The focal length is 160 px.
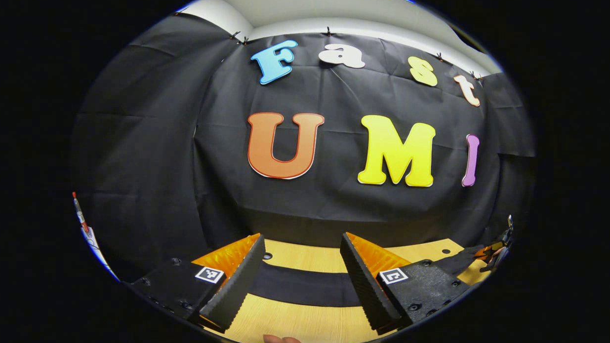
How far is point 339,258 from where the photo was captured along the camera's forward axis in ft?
1.70

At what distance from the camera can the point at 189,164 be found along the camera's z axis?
1.913 feet

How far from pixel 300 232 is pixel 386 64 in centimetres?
93.7

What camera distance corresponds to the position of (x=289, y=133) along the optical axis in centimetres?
58.3

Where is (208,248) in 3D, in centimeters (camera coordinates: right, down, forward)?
(-49.8, 44.9, 60.5)

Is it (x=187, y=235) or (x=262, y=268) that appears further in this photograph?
(x=187, y=235)

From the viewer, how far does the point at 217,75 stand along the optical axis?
1.891ft

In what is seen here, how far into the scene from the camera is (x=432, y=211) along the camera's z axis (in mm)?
511

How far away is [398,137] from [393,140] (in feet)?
0.10

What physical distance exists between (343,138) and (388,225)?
43.7 cm

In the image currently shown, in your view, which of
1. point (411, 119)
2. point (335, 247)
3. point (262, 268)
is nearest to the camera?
point (262, 268)

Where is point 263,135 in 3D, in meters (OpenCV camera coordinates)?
(-0.167, -0.162, 0.596)

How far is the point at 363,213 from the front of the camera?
54.5cm

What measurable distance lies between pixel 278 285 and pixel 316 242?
298mm

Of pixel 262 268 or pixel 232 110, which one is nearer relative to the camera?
pixel 262 268

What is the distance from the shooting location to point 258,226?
633 mm

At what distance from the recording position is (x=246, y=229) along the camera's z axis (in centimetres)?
66.0

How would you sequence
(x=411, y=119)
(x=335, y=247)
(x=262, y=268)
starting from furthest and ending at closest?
(x=335, y=247)
(x=411, y=119)
(x=262, y=268)

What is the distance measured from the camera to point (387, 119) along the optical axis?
0.52 m

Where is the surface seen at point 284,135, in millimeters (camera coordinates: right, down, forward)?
(-77, -154, 585)

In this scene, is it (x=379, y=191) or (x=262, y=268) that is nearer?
(x=262, y=268)

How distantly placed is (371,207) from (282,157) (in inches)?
15.66

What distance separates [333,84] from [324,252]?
786 millimetres
